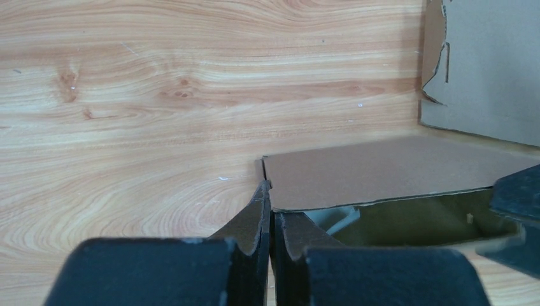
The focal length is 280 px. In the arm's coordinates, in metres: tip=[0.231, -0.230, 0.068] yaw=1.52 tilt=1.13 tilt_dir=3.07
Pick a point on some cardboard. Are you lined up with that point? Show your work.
Cardboard: at (481, 70)
Spot straight below the gripper: (268, 197)
Offset right in the picture ≈ 0.186 m
Offset up in the picture ≈ 0.112 m
Picture right, in the arm's axes = (cos(yaw), sin(yaw)) = (cos(1.52), sin(1.52)) = (0.051, 0.999)
Picture up, in the arm's axes = (-sin(yaw), cos(yaw)) = (-0.999, 0.051)
Move = offset right * picture right + offset up * picture up = 0.186 * (0.051, 0.999) + 0.112 * (-0.999, 0.051) = (-0.102, 0.192) m
Target = tip + move = (0.231, -0.230) + (-0.102, 0.192) = (0.129, -0.038) m
Distance to move = sqrt((-0.102)^2 + 0.192^2) = 0.217 m
Lined up (within 0.02 m)? 0.217 >= 0.02, so no
